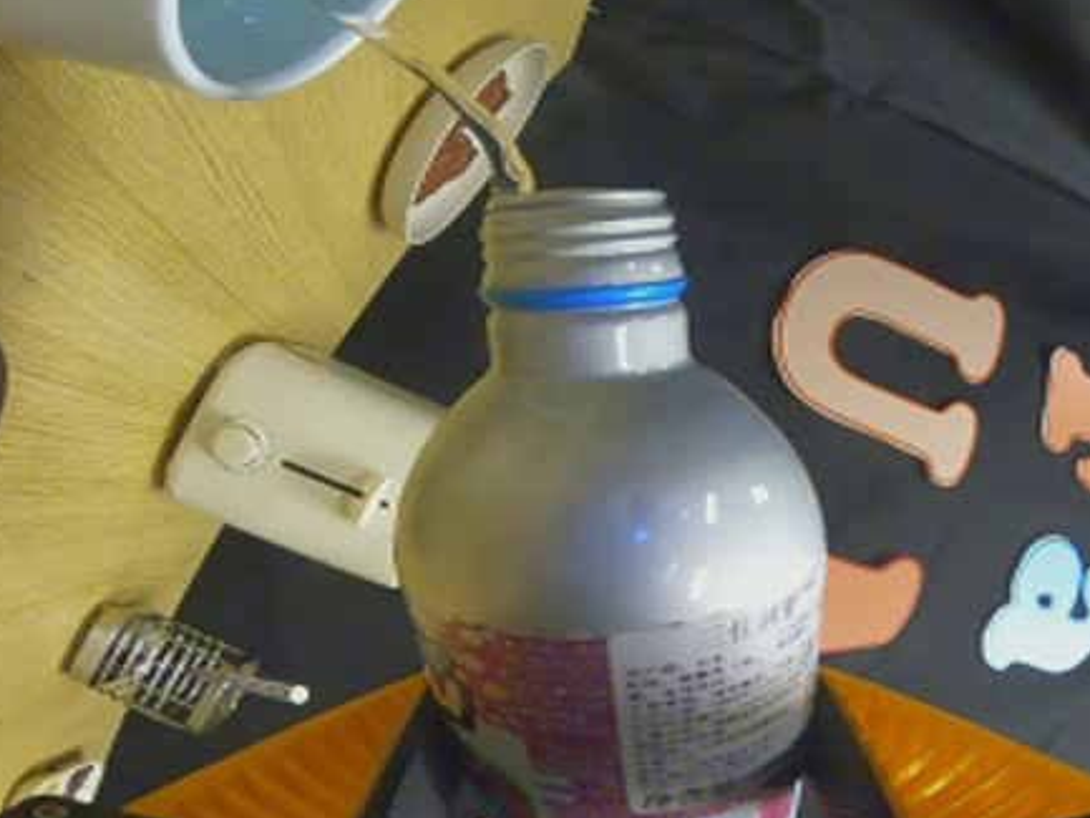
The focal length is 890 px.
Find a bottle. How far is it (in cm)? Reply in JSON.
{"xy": [615, 547], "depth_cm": 9.8}
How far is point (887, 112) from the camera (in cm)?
104.3
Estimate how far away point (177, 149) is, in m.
0.267
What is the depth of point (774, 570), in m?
0.106
